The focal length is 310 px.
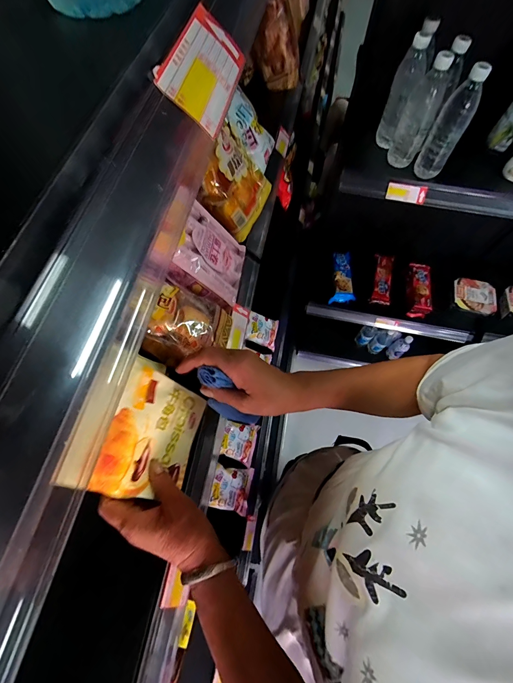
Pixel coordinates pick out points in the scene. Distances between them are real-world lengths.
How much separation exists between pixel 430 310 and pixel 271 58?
988 millimetres

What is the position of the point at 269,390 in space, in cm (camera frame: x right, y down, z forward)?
(1.6, 5.9, 37.1)

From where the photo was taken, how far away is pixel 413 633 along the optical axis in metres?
0.20

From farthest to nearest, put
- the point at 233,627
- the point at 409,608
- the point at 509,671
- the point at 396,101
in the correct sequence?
1. the point at 396,101
2. the point at 233,627
3. the point at 409,608
4. the point at 509,671

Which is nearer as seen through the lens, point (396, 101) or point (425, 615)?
point (425, 615)

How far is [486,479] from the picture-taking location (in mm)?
191

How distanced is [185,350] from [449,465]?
0.34 m

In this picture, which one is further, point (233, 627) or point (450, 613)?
point (233, 627)

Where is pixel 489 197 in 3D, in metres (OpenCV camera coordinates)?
(0.565, -0.349, 0.742)

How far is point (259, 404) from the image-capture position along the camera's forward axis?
371 millimetres

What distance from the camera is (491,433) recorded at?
203 millimetres

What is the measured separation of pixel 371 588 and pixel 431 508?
8.1cm

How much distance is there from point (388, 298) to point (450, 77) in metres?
0.68

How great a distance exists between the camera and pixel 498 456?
190 mm

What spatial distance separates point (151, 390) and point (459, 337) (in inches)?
51.50

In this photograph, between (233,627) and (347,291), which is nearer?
(233,627)

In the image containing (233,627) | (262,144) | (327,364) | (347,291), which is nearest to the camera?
(233,627)

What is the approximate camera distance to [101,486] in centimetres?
30.7

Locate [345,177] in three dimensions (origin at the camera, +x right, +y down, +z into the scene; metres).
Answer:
(0.227, -0.420, 0.785)

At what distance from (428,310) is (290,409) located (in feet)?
3.49

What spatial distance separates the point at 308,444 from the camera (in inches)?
46.92

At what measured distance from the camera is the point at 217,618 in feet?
0.97

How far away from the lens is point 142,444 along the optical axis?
35.1 centimetres
